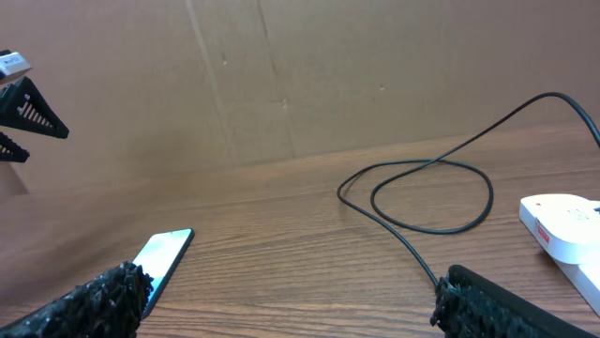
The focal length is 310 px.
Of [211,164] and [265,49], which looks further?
[211,164]

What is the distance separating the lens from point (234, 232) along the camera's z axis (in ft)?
1.486

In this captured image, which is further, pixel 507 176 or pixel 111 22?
pixel 111 22

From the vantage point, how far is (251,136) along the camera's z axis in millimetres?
656

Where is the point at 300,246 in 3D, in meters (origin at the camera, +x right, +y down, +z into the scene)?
(0.004, 0.100, 0.389)

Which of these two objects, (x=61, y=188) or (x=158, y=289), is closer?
(x=158, y=289)

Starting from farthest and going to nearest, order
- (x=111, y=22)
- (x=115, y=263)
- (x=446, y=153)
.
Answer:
(x=111, y=22)
(x=446, y=153)
(x=115, y=263)

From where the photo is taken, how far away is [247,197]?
0.543m

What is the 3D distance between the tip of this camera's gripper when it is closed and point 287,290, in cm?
25.5

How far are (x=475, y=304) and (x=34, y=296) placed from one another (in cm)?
56.5

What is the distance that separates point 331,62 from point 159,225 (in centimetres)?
42.1

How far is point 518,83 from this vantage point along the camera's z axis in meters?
0.510

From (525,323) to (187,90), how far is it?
2.199 ft

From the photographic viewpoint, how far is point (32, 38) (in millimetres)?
660

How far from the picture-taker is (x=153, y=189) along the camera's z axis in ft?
2.259

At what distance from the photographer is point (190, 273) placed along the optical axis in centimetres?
39.2

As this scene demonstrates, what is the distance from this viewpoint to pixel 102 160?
771mm

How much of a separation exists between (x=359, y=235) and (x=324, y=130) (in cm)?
28.5

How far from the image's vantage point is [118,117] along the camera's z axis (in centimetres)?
70.6

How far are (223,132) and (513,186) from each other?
530 millimetres

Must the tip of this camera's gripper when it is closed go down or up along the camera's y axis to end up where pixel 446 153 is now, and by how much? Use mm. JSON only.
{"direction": "up", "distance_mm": 58}

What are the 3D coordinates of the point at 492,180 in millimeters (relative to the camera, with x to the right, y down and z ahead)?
(269, 18, 416)

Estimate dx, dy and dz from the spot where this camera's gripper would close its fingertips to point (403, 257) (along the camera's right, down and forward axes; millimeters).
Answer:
(117, 64, 237)

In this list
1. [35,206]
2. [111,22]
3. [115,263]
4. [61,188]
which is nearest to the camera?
[115,263]

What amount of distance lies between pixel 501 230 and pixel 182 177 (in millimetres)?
619

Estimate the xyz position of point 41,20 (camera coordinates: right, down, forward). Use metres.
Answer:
(-0.540, -0.311, 0.637)

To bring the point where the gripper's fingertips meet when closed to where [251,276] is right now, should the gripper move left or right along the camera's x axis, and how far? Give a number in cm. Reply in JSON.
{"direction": "left", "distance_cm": 5.4}
